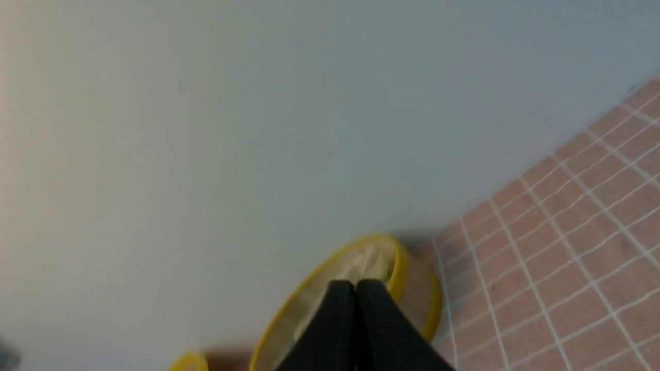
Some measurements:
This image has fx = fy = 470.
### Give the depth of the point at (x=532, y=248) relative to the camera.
~19.5 inches.

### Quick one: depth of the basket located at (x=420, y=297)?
~20.3 inches.

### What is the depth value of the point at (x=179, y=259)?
~29.0 inches.

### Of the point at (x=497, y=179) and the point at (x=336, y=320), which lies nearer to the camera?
The point at (x=336, y=320).

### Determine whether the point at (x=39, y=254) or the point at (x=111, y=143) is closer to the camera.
The point at (x=111, y=143).

